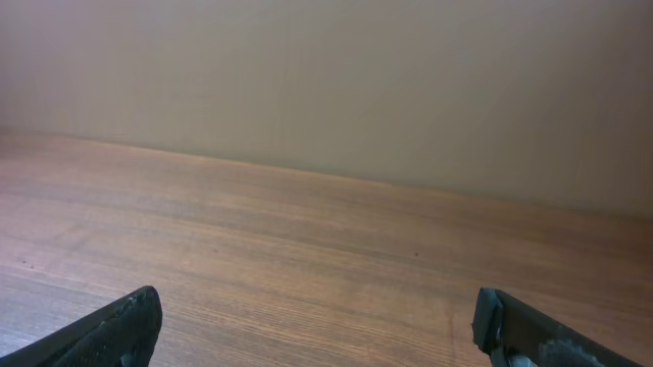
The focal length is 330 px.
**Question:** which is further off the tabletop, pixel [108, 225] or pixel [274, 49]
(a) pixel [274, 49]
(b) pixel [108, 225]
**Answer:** (a)

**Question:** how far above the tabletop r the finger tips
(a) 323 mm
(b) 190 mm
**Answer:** (b)

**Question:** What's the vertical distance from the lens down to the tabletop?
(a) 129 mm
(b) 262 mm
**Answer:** (b)

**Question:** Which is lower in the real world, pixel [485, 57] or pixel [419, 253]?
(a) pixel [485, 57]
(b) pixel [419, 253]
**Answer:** (b)

